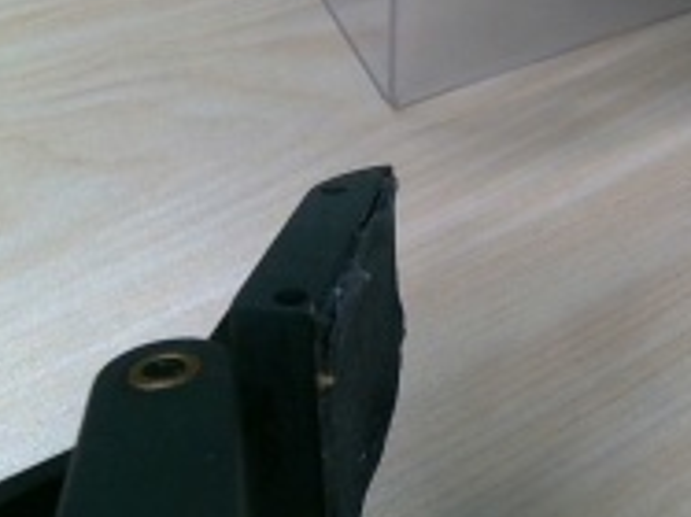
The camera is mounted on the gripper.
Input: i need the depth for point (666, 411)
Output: 14.6 centimeters
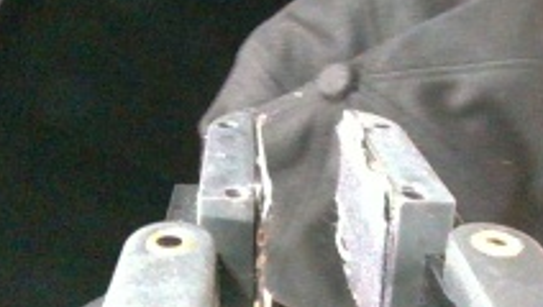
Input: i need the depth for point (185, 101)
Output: 124.8 centimeters
